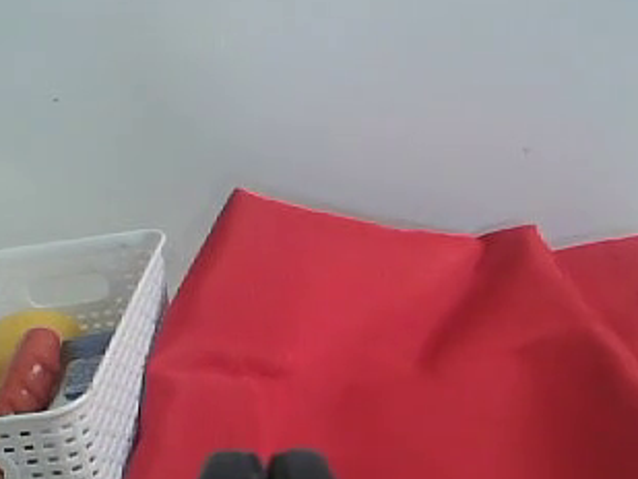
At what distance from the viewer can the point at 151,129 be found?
676 millimetres

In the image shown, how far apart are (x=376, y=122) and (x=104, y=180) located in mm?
190

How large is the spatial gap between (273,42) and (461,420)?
27.4cm

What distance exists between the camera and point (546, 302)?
0.595 metres

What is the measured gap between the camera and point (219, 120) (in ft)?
2.209

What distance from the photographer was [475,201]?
27.22 inches

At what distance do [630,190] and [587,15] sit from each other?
0.122m

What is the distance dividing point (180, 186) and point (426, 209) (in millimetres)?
168

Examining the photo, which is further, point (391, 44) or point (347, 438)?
point (391, 44)

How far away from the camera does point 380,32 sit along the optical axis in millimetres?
648

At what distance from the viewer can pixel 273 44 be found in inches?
25.66

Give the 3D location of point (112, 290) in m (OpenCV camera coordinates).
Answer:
(-0.130, 0.032, 0.632)

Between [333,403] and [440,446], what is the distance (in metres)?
0.071

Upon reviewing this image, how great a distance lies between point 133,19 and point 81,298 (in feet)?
0.595

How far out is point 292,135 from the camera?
0.676 metres

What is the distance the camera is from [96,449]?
45.5 cm

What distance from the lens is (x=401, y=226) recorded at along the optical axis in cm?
70.0

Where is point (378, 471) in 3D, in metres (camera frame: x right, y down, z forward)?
(0.028, 0.111, 0.488)

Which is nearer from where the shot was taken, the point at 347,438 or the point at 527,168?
the point at 347,438

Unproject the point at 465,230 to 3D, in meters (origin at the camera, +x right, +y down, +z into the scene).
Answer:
(0.099, -0.006, 0.700)

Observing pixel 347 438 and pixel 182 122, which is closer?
pixel 347 438
